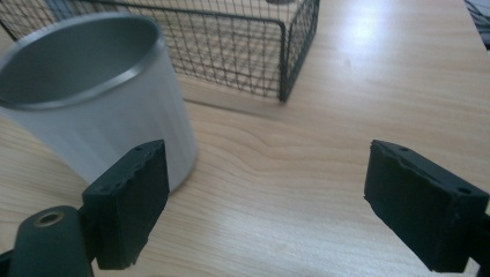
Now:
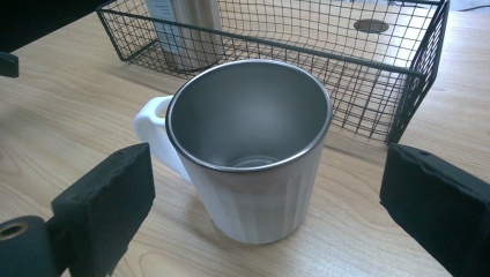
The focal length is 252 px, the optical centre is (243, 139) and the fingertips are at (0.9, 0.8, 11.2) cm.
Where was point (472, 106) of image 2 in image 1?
[360, 61]
